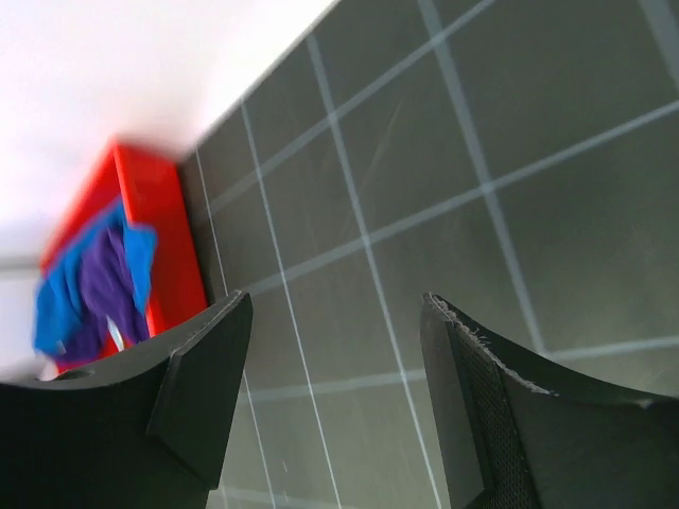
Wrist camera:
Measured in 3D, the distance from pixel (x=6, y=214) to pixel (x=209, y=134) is thirty-four centimetres.
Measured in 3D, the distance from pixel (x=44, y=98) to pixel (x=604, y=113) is forty-five centimetres.
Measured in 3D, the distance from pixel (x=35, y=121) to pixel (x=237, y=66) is twenty-one centimetres.
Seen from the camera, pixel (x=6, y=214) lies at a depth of fifty-seven centimetres.
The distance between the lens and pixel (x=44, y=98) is thirty-eight centimetres.
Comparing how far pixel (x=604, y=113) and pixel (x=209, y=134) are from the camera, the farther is pixel (x=209, y=134).
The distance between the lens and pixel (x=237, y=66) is forty centimetres.
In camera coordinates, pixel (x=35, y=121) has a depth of forty-one centimetres.
